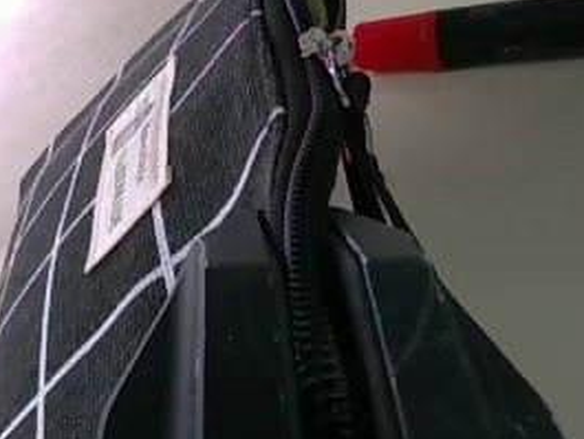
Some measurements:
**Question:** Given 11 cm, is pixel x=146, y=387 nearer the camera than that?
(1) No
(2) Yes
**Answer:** 2

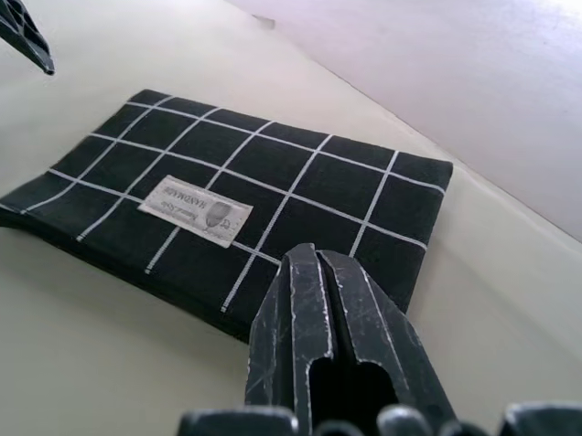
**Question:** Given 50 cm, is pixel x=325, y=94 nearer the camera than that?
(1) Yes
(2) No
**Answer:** 1

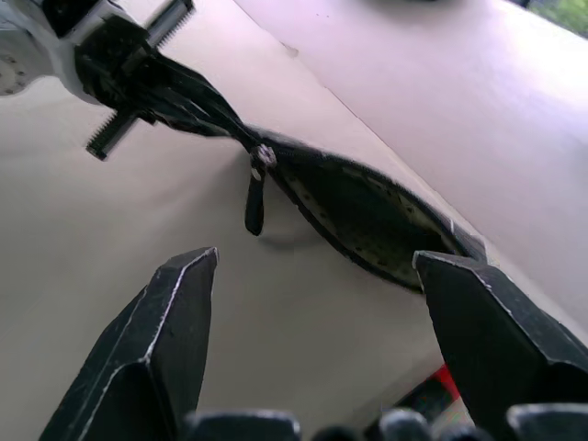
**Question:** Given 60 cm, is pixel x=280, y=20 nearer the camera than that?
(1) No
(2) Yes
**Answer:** 2

